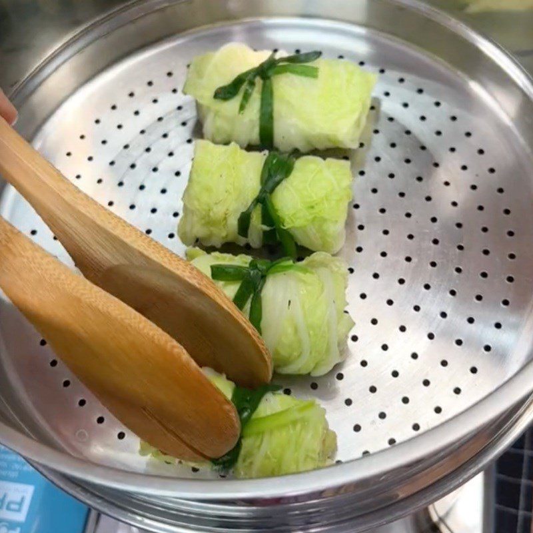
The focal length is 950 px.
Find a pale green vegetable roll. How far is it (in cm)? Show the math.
Pixel: (275, 436)
Opposite edges: (142, 442), (335, 437)
Span in the image = sqrt((335 - 142)**2 + (442 - 437)**2) = 193 px
Physical span ~ 8.0 cm
Depth = focal length * physical span / span in the image = 950 * 8.0 / 193 = 39.4 cm
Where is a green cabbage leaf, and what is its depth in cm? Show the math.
Pixel: (292, 101)
Opposite edges: (183, 89), (367, 112)
Span in the image = sqrt((367 - 183)**2 + (112 - 89)**2) = 185 px
Physical span ~ 9.0 cm
Depth = focal length * physical span / span in the image = 950 * 9.0 / 185 = 46.2 cm
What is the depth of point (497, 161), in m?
0.467
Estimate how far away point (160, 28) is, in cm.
51.3
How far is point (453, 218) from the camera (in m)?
0.450
